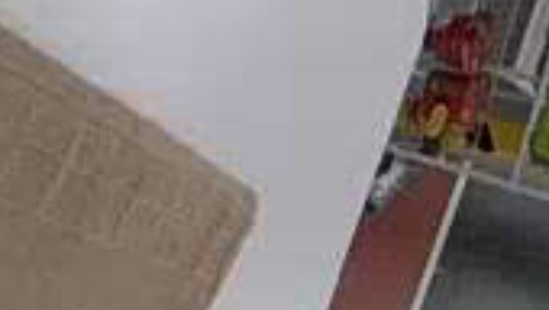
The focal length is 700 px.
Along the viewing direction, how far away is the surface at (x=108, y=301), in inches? 15.8 inches
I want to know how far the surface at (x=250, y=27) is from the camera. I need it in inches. 17.1 inches
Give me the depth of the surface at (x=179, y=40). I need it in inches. 15.3 inches
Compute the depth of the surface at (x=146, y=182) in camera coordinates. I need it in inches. 15.6 inches
